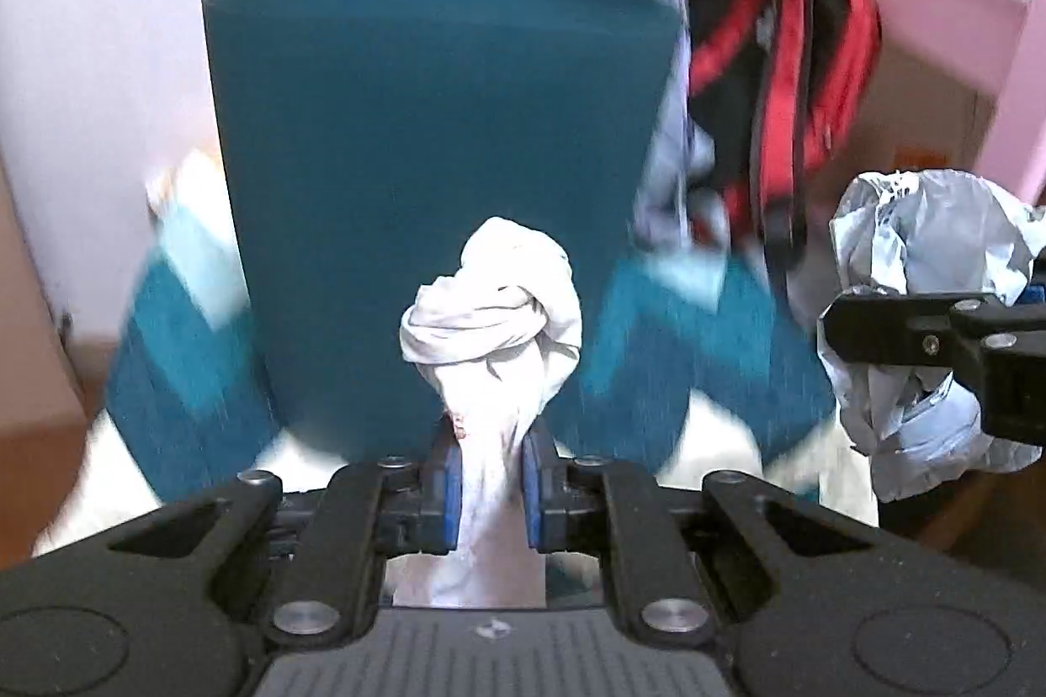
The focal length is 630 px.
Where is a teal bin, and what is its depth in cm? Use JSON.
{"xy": [397, 98], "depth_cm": 23.4}
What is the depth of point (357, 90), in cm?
23.0
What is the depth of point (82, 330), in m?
0.85
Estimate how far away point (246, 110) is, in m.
0.24
